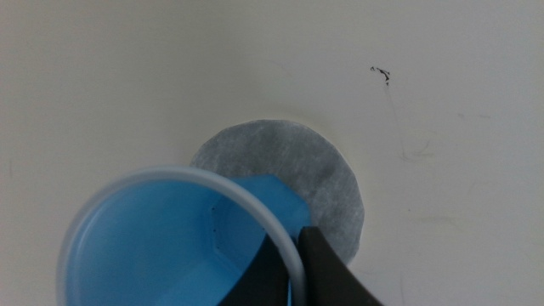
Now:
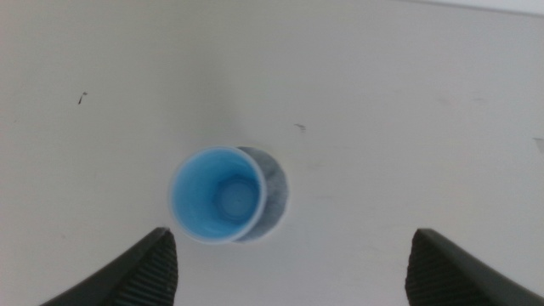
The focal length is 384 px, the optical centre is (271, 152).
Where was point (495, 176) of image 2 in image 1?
out of view
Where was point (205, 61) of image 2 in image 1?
out of view
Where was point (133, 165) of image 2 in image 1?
[61, 160]
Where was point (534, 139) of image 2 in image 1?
out of view
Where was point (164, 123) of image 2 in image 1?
[107, 77]
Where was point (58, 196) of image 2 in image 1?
out of view
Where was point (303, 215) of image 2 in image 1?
[394, 257]
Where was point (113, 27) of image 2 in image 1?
out of view
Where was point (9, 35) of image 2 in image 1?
out of view
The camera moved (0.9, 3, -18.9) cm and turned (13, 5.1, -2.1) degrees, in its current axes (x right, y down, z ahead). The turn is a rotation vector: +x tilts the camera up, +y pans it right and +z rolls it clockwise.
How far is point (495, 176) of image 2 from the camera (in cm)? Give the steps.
Match in image 1: out of view, so can't triangulate
Depth by eye ~ 34.0 cm
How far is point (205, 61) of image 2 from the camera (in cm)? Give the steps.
Match in image 1: out of view, so can't triangulate
Depth by eye ~ 37.5 cm
